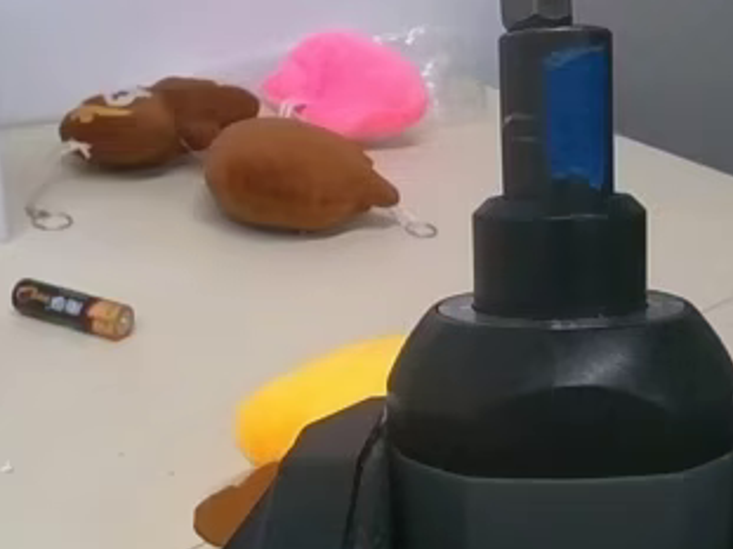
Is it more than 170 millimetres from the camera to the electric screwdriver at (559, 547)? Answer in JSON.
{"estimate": false}

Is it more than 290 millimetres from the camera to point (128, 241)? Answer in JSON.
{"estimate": true}

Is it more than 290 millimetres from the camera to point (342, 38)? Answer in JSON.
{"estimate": true}

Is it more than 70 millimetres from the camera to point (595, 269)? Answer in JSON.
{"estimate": true}

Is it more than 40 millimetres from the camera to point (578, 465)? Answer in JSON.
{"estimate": true}

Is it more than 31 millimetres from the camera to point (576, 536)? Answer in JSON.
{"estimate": true}

